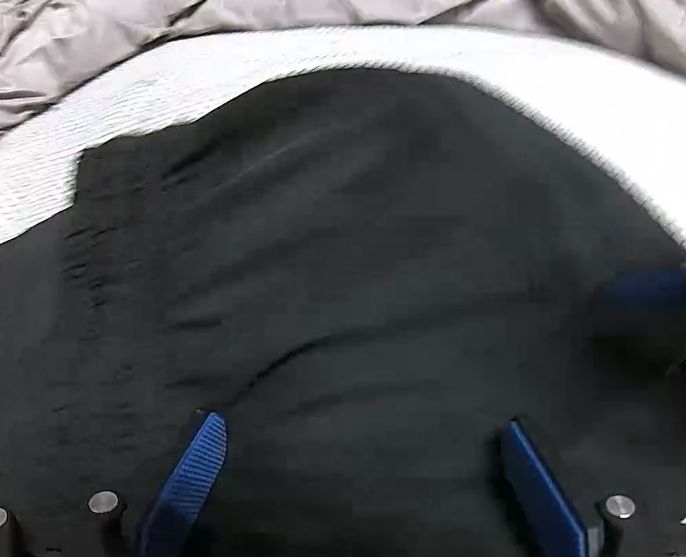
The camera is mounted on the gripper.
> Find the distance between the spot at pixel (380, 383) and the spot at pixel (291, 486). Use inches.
Close to 1.7 in.
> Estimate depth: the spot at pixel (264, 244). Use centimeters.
The depth is 17.4 cm.
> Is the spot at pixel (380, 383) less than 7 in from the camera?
Yes.
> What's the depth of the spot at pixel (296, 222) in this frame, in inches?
Close to 7.1 in.
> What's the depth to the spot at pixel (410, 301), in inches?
About 6.0 in.
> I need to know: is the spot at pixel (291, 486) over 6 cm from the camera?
Yes.
